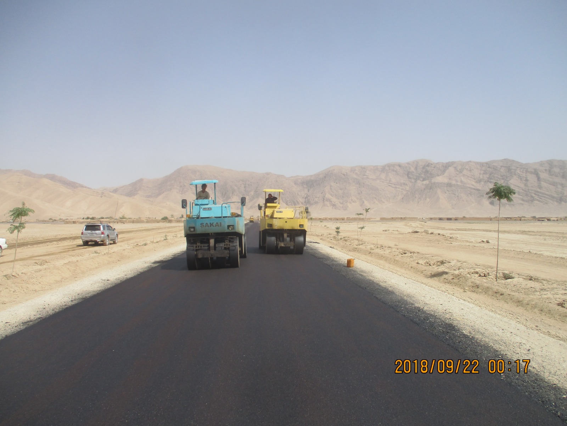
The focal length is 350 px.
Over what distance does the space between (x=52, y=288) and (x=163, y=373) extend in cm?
885

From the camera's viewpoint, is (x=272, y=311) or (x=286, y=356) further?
(x=272, y=311)

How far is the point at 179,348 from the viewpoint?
545 cm

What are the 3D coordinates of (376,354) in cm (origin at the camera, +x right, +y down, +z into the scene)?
(141, 214, 521)

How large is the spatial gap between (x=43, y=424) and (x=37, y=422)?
3.9 inches

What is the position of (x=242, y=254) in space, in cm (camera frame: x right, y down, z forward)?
(-188, 190, 1598)

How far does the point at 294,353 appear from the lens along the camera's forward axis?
206 inches

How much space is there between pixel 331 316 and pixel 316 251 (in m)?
14.1

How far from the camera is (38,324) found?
6926 millimetres

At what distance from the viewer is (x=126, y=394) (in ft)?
13.5

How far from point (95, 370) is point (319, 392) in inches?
122

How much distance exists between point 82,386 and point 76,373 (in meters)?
0.47

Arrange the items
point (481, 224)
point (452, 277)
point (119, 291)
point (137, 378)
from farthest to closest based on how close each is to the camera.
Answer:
1. point (481, 224)
2. point (452, 277)
3. point (119, 291)
4. point (137, 378)

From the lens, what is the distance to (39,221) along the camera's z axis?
72.0 metres

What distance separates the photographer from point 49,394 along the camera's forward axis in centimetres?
413

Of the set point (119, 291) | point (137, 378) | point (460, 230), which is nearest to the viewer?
point (137, 378)

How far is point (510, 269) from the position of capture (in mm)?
14984

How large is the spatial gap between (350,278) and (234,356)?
7274mm

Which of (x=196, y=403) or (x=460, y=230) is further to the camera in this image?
(x=460, y=230)

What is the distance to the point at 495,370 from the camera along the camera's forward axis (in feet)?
16.2

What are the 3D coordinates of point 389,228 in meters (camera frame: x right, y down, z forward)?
(16.21, 2.29, 52.53)

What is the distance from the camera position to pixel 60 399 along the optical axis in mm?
4023

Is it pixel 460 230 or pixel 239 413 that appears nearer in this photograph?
pixel 239 413
